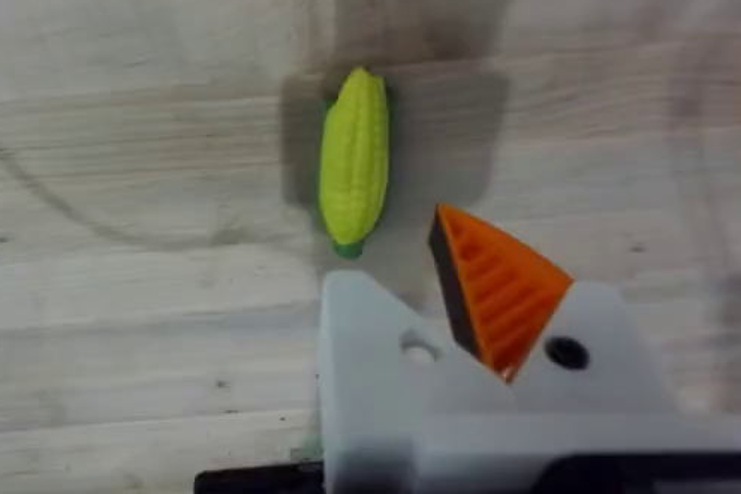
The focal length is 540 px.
Query: How wide must the gripper open to fit around the small yellow-green corn-shaped toy vegetable (cm)? A rough figure will do. Don't use digits.
Result: three centimetres
Query: Could you estimate how far the small yellow-green corn-shaped toy vegetable is from the camera (cm)? A rough figure will do. Don't use digits.
Result: twenty-five centimetres
